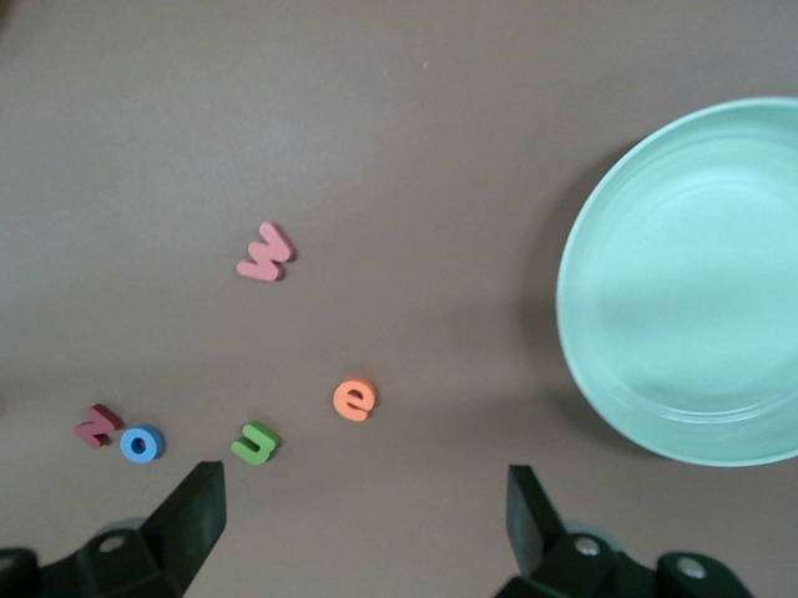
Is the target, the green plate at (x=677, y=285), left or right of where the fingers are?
right
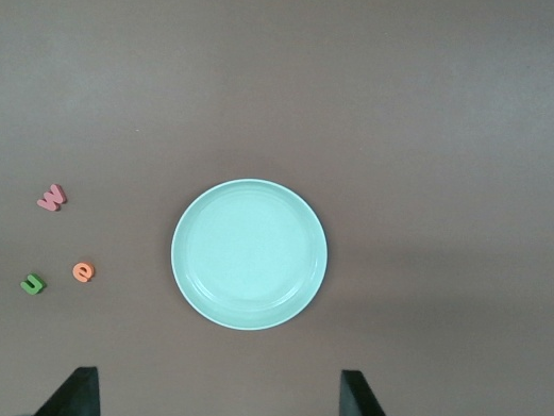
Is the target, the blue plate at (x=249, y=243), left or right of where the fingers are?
right
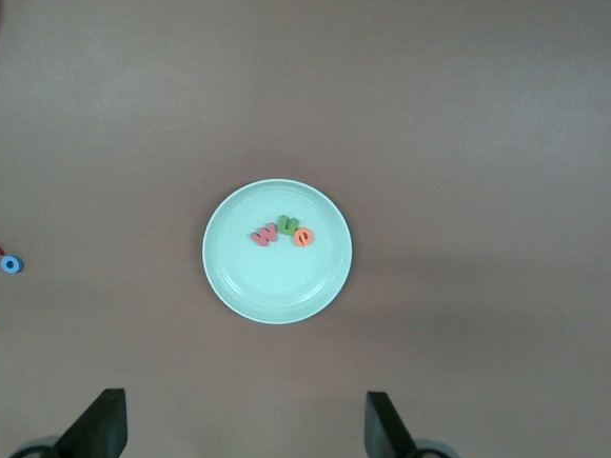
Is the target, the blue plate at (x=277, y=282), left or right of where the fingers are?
right
